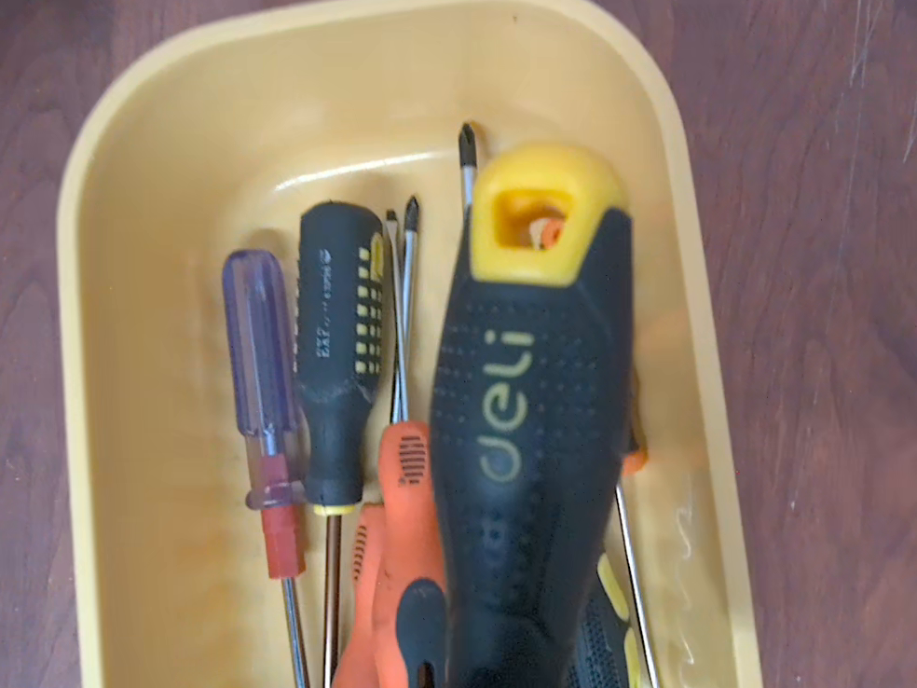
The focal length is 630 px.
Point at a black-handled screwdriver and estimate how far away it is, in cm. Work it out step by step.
Position in the image: (534, 350)
Edge pixels: (438, 504), (608, 515)
Size in pixels = √((608 − 438)² + (515 − 504)²) = 170 px
True size ≈ 2.4 cm
Depth = focal length × true size / size in pixels = 630 × 2.4 / 170 = 8.9 cm
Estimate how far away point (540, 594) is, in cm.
8.3
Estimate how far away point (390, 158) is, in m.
0.217
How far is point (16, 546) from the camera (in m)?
0.227
